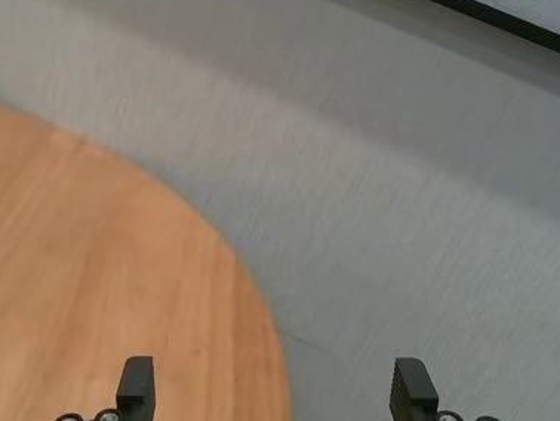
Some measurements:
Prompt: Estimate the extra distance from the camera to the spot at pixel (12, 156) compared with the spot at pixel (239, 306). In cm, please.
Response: 6.6

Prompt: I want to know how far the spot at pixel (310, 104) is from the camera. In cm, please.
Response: 53.0

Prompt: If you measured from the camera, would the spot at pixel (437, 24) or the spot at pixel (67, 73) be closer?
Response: spot at pixel (437, 24)

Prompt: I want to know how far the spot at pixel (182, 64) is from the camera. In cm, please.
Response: 53.8

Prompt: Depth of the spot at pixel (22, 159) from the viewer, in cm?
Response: 50.2

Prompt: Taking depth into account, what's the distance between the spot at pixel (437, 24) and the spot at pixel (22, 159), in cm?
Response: 37.0

